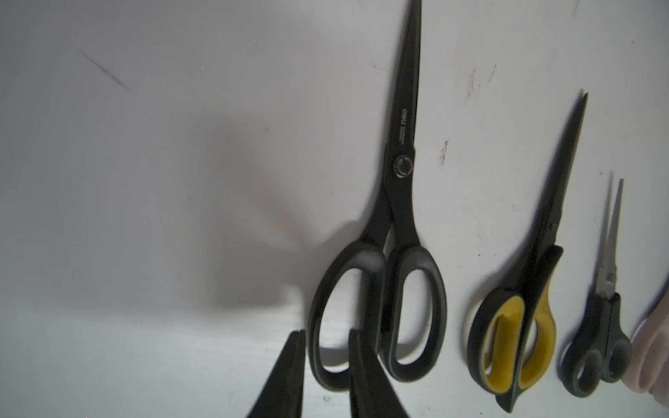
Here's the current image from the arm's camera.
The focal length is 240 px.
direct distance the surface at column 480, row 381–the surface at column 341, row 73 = 0.167 metres
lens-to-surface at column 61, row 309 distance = 0.085 metres
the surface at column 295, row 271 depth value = 0.108 metres
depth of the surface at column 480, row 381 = 0.134 metres
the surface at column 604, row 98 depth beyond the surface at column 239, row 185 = 0.053 metres
